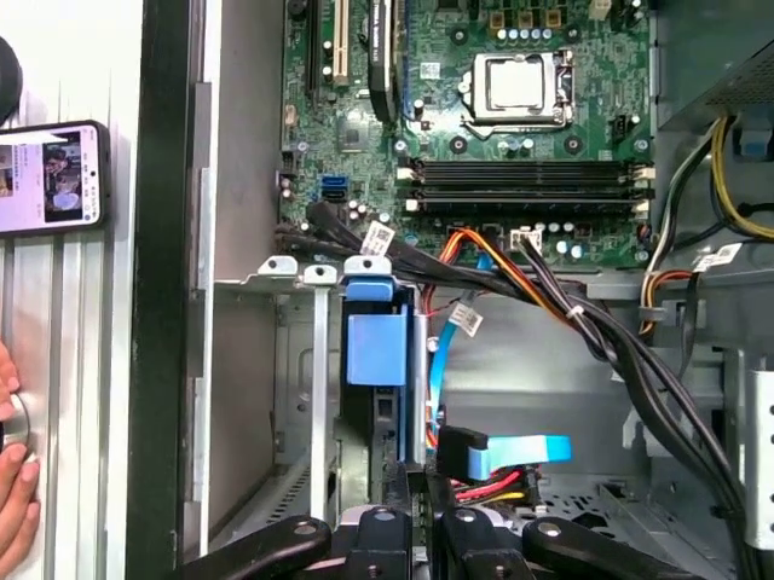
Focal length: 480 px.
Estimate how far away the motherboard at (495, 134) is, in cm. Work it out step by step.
Real span ≈ 24.2 cm
Edges: (282, 134), (650, 134)
Span in pixels = 650 − 282 = 368 px
Depth = focal length × real span / span in pixels = 480 × 24.2 / 368 = 31.6 cm
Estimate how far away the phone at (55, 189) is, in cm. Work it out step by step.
Real span ≈ 7.8 cm
Edges: (55, 125), (55, 232)
Span in pixels = 232 − 125 = 107 px
Depth = focal length × real span / span in pixels = 480 × 7.8 / 107 = 35.0 cm
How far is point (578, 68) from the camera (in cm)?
31.3
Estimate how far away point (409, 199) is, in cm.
29.7
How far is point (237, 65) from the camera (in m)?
0.25
